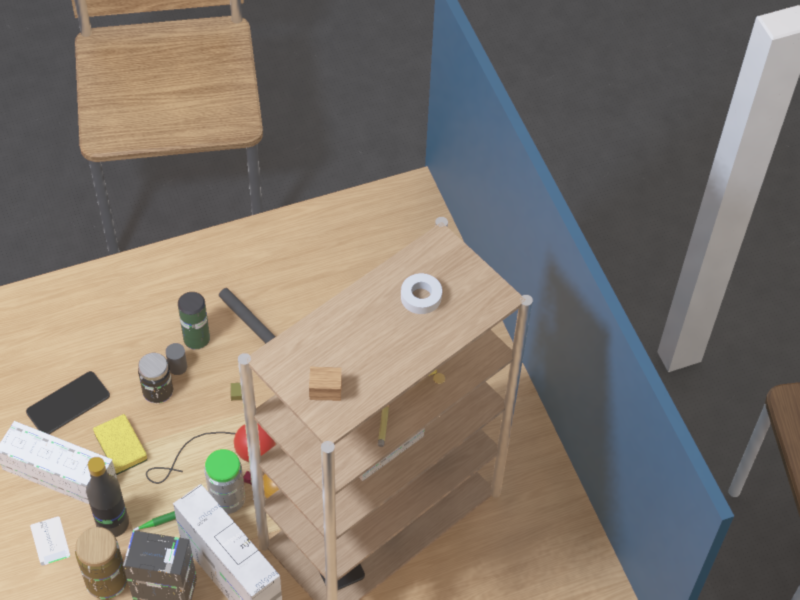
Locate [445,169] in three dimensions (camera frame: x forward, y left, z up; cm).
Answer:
(332.3, -9.3, 26.8)

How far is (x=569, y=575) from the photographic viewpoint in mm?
2937

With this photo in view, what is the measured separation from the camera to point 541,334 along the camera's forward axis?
3013mm

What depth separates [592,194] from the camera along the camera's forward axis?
4413 mm

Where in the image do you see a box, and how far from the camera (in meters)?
[225, 549], 2.773 meters

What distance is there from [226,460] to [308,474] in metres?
0.44

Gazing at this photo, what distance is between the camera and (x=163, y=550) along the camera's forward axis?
2.77 m

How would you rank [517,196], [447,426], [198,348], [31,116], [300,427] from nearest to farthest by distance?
1. [300,427]
2. [447,426]
3. [517,196]
4. [198,348]
5. [31,116]

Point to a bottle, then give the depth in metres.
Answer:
(106, 498), 2.836 metres

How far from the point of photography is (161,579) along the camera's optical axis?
277.2cm

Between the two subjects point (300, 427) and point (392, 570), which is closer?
point (300, 427)

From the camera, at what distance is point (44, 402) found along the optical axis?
3.10 meters

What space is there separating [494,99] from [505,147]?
8.8 centimetres

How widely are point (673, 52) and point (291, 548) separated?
234.1cm

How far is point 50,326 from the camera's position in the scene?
126.25 inches

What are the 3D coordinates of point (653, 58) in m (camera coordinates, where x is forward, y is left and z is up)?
(4.695, -0.735, 0.701)

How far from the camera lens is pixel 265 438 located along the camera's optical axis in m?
3.00

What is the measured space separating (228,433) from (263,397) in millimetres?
103

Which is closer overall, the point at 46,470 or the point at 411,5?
the point at 46,470
